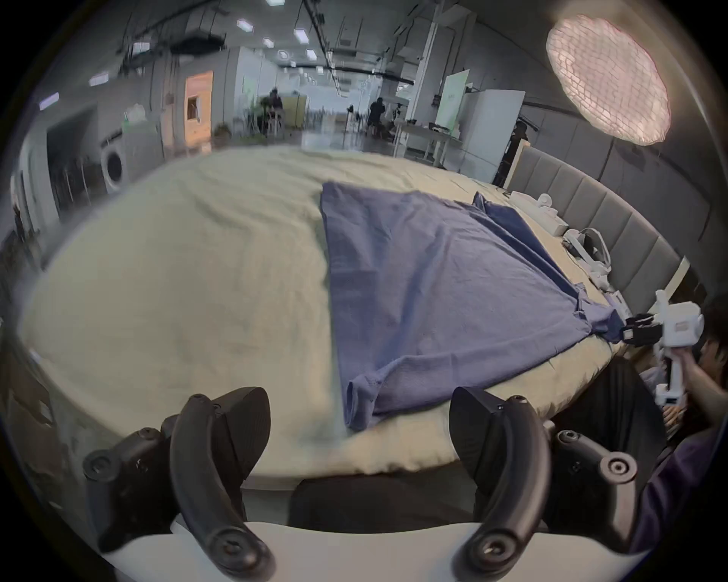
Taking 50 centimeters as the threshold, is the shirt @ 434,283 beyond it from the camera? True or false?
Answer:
false
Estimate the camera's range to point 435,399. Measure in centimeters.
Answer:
15.4 centimeters from the camera.
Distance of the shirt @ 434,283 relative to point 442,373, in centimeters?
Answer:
They're about 12.2 centimeters apart.
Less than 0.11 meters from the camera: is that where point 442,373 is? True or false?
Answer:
false
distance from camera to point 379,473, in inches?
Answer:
Close to 4.5 inches.
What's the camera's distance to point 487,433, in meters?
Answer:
Roughly 0.061 meters from the viewpoint.
